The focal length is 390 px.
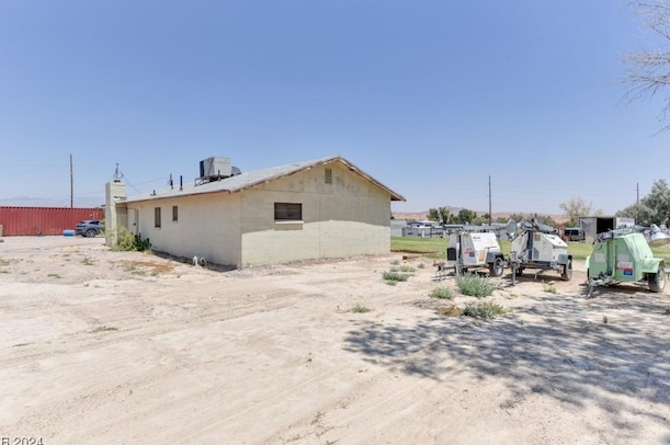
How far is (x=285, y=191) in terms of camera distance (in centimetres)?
1485

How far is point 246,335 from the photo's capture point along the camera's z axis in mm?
5556

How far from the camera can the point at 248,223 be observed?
537 inches

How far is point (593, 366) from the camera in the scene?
4.27 metres

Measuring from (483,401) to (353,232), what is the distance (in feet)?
45.3

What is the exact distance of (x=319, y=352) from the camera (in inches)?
189

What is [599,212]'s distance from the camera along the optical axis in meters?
60.6

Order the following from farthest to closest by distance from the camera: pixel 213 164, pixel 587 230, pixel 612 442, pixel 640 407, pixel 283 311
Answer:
pixel 587 230 → pixel 213 164 → pixel 283 311 → pixel 640 407 → pixel 612 442

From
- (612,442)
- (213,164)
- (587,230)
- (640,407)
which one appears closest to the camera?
(612,442)

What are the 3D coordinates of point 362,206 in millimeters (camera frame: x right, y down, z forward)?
(1235, -719, 17560)

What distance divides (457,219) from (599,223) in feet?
69.8

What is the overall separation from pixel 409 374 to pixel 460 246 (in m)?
7.79

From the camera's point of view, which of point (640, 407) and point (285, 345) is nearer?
point (640, 407)

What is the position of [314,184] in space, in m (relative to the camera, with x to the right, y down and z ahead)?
(-0.86, -1.54, 15.75)

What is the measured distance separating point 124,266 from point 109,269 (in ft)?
1.73

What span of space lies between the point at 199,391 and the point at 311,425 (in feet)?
4.20

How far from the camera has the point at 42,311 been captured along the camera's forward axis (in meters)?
7.06

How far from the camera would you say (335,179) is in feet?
54.1

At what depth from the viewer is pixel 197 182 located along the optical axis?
20376mm

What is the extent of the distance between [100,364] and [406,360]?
3.55 m

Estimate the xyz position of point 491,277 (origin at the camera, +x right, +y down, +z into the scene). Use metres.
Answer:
(4.50, 1.59, 11.17)

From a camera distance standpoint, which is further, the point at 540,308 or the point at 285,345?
the point at 540,308

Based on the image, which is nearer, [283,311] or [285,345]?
[285,345]
